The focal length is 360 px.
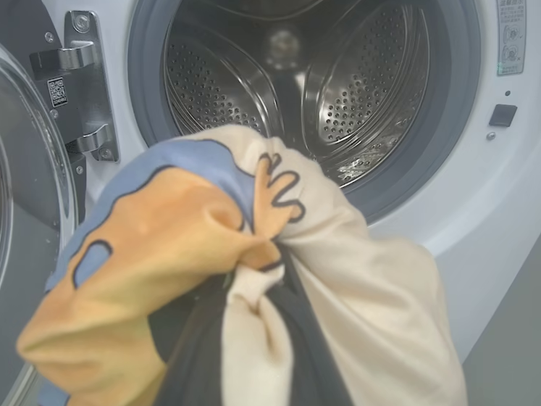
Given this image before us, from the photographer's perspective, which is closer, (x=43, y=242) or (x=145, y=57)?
(x=43, y=242)

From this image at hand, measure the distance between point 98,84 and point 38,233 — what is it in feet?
0.513

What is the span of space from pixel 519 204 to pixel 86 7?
0.463 m

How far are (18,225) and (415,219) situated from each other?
378 mm

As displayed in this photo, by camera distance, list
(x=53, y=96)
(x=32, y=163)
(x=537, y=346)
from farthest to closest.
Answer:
(x=537, y=346), (x=53, y=96), (x=32, y=163)

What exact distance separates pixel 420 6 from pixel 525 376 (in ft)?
2.098

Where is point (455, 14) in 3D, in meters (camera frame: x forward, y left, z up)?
(0.291, -0.158, 0.161)

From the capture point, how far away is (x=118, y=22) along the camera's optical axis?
0.942 ft

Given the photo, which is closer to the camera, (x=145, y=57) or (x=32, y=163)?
(x=32, y=163)

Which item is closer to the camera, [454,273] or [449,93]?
[449,93]

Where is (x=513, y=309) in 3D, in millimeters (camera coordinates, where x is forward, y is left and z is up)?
(746, -496, -219)

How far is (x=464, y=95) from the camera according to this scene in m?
0.331

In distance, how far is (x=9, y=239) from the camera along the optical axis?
231 millimetres

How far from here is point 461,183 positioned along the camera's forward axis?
0.388 m

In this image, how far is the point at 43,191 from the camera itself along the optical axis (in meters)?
0.196

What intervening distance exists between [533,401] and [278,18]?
0.739 metres

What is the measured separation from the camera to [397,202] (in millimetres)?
396

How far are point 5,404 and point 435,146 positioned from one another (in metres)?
0.396

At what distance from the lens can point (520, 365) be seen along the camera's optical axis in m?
0.639

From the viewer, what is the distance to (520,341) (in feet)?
2.233

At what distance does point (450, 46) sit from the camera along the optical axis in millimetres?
308

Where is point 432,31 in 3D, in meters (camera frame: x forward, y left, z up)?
(0.329, -0.154, 0.164)

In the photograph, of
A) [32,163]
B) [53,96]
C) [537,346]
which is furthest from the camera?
[537,346]
